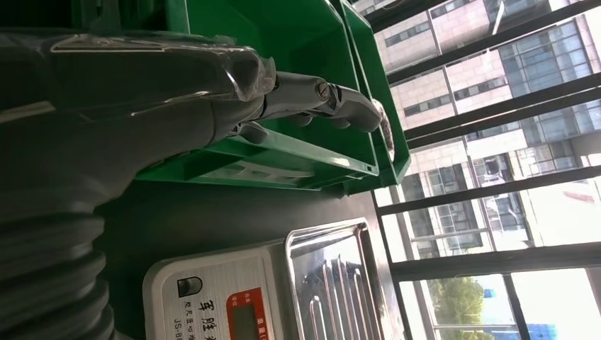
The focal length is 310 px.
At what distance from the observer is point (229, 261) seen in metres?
0.209

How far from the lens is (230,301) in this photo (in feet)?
0.660
